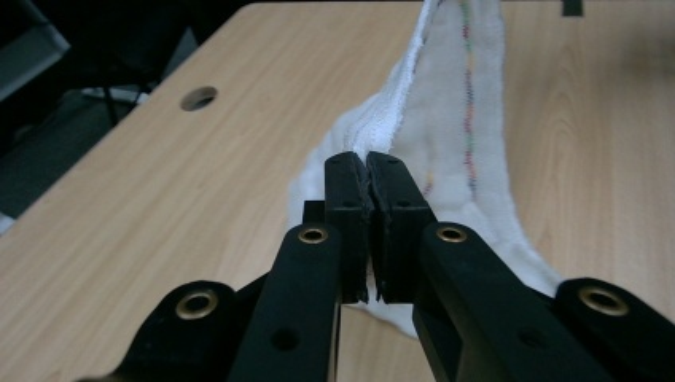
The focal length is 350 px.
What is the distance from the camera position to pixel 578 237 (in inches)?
9.26

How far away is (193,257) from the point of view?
0.29 m

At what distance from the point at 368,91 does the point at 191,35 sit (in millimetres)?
1242

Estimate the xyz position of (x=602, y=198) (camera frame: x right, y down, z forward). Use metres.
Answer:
(0.193, 0.005, 0.250)

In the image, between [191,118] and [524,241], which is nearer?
[524,241]

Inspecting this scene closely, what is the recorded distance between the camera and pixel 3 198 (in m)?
1.49

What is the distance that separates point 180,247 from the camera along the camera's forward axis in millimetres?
296

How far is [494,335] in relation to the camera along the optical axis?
0.05m

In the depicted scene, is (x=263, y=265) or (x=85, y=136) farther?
(x=85, y=136)

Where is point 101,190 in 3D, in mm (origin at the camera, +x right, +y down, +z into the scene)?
(-250, -1, 362)

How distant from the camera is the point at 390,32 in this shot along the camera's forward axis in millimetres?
446

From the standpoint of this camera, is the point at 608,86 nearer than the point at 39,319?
No

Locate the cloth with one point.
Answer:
[446, 120]

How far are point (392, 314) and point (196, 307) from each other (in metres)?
0.19

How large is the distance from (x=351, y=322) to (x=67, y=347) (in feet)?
0.71

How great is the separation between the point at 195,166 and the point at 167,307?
0.32m

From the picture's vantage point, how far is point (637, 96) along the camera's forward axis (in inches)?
11.93

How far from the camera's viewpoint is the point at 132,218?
1.076 feet
